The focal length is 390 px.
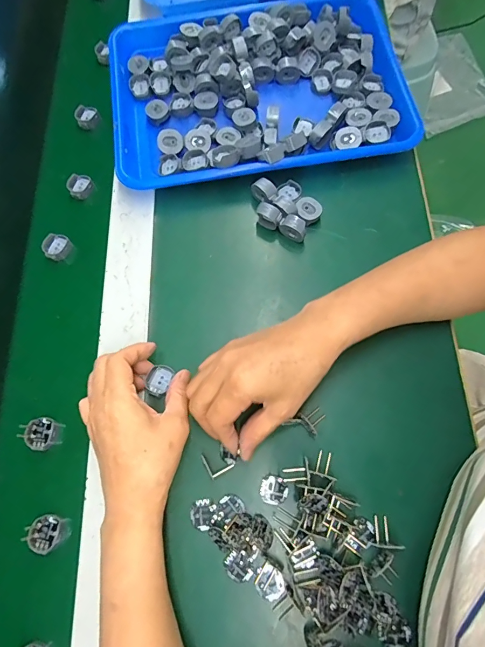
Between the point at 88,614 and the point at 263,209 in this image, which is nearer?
the point at 88,614

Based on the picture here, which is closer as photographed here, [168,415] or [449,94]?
[168,415]

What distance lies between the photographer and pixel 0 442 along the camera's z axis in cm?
36.9

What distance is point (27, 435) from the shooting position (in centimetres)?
35.8

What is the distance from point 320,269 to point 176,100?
0.882 feet

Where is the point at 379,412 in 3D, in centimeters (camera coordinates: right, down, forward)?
(12.6, 8.2, 36.0)

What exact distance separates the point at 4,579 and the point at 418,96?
1.60 m

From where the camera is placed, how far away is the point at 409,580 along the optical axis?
12.07 inches

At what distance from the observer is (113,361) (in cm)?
32.3

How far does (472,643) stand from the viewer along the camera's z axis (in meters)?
0.23

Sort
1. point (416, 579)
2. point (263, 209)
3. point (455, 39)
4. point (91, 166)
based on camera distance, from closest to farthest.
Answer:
point (416, 579), point (263, 209), point (91, 166), point (455, 39)

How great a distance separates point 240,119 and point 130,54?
183 mm

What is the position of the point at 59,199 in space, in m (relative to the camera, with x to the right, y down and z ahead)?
(-0.211, -0.142, 0.449)

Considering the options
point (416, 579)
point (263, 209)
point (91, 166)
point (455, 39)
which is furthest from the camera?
point (455, 39)

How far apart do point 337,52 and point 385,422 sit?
43.5cm

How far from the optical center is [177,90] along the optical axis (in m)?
0.46

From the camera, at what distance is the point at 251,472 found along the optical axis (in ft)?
1.13

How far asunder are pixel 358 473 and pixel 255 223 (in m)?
0.27

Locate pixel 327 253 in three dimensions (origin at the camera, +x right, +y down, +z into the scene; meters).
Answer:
(0.088, -0.073, 0.403)

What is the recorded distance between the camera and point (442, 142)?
1290 millimetres

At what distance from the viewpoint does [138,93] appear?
47.1 centimetres

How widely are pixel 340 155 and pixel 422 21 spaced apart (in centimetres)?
59.0

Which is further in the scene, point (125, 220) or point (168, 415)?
point (125, 220)
